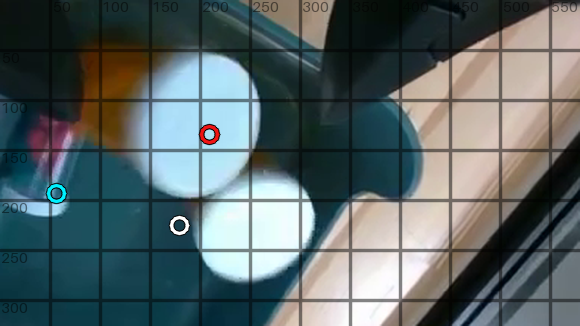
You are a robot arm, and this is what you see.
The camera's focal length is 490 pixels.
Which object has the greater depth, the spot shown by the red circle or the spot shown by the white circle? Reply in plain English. Checking the spot shown by the red circle against the spot shown by the white circle, the farther from the camera turns out to be the spot shown by the white circle.
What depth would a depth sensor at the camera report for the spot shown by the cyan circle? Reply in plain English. The spot shown by the cyan circle appears at a camera distance of 7.1 in.
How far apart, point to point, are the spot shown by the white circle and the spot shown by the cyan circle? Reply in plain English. The spot shown by the white circle and the spot shown by the cyan circle sit about 2.9 in from each other.
